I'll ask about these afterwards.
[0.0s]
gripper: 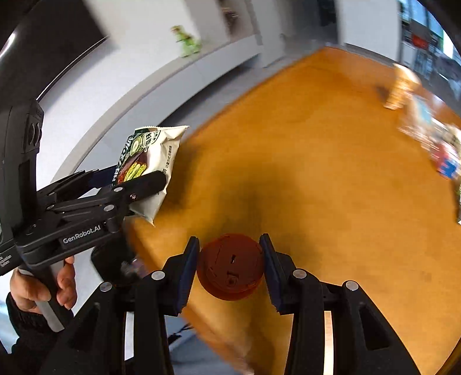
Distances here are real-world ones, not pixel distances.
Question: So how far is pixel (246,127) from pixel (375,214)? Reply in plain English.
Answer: The actual distance between pixel (246,127) and pixel (375,214) is close to 200 millimetres.

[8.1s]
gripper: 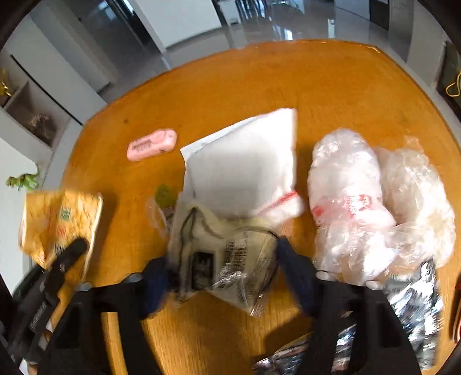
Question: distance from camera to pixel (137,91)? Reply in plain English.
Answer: Seen from the camera, pixel (137,91) lies at a depth of 278 millimetres.

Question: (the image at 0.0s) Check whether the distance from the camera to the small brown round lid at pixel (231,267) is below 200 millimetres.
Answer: Yep

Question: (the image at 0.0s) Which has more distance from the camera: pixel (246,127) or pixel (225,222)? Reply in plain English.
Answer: Depth comparison of pixel (225,222) and pixel (246,127): the farther is pixel (246,127).

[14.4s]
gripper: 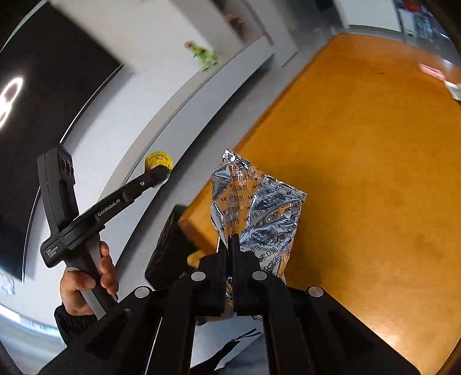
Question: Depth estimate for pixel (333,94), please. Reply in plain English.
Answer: Measured from the camera, pixel (333,94) is 251 millimetres away.

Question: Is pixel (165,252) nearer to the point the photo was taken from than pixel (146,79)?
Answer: Yep

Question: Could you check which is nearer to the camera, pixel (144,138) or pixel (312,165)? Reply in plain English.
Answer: Pixel (144,138) and pixel (312,165) differ in depth, and the closer of them is pixel (312,165).

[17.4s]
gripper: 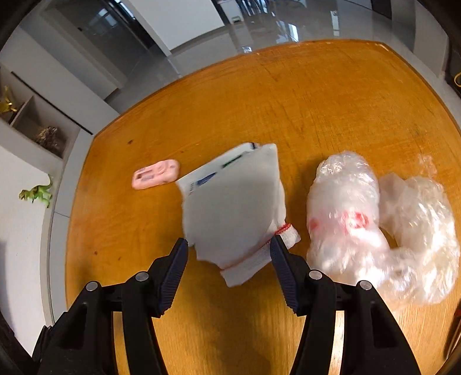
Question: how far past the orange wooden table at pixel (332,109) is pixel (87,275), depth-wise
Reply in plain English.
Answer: Relative to the orange wooden table at pixel (332,109), pixel (87,275) is further back by 42 millimetres.

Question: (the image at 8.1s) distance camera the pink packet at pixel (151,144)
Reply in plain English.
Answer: Seen from the camera, the pink packet at pixel (151,144) lies at a depth of 170 millimetres.

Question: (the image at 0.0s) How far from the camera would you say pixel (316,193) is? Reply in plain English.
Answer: Measured from the camera, pixel (316,193) is 170 millimetres away.

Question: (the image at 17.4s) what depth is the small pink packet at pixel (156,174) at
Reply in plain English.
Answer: The distance between the lens and the small pink packet at pixel (156,174) is 183 millimetres.

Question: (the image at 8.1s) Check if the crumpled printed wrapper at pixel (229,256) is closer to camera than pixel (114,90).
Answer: Yep

